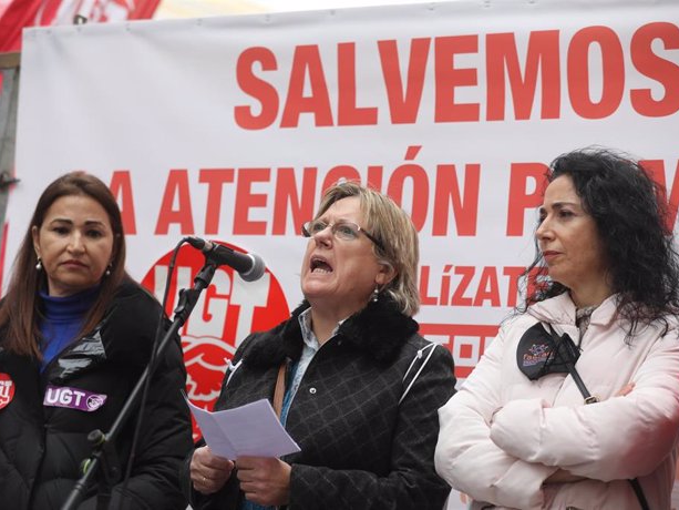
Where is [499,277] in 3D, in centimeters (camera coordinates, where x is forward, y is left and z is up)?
(369, -56, -8)

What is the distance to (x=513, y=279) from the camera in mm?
3677

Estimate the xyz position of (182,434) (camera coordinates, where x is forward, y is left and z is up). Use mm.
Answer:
(3412, 516, -586)

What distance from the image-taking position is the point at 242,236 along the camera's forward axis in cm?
409

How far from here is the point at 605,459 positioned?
8.05 feet

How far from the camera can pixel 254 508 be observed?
2.93 metres

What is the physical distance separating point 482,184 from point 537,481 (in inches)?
58.2

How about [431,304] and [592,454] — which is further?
[431,304]

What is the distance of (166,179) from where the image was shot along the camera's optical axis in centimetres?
422

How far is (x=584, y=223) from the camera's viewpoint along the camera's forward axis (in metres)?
2.87

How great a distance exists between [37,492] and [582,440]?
5.59ft

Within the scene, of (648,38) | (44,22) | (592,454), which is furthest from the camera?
(44,22)

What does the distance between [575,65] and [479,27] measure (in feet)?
1.28

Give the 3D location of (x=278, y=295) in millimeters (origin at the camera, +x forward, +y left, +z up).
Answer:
(4013, 235, -156)

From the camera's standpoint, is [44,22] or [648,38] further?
[44,22]

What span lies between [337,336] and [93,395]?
0.86 metres

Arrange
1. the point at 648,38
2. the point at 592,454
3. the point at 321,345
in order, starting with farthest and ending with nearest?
the point at 648,38, the point at 321,345, the point at 592,454

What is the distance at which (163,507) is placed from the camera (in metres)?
3.30

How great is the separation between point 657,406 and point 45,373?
1921 millimetres

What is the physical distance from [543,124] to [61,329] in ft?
5.99

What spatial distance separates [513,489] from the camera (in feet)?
8.35

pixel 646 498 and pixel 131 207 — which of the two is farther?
pixel 131 207

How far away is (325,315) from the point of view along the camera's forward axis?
3.16m
